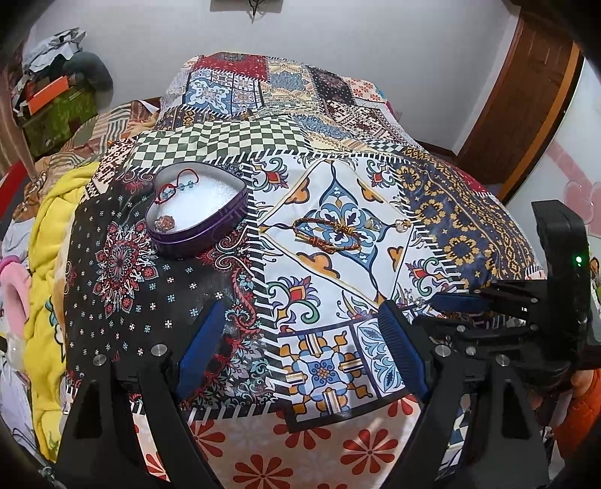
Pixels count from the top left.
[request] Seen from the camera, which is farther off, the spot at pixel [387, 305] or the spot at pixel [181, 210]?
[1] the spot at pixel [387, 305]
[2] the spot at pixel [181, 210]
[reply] 2
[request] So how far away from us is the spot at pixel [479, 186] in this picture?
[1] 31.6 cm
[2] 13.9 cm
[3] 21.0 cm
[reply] 1
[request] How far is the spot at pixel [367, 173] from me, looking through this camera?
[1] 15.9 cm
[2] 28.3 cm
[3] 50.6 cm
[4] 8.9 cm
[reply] 2
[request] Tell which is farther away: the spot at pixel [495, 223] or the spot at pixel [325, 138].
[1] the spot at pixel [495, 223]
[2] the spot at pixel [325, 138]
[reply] 2
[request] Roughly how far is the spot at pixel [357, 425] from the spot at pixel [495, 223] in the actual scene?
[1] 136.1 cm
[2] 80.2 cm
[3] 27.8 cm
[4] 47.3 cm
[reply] 3
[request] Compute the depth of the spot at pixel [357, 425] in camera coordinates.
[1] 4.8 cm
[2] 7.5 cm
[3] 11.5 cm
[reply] 3
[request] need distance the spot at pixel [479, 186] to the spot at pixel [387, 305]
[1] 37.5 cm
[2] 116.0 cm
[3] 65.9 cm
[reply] 1
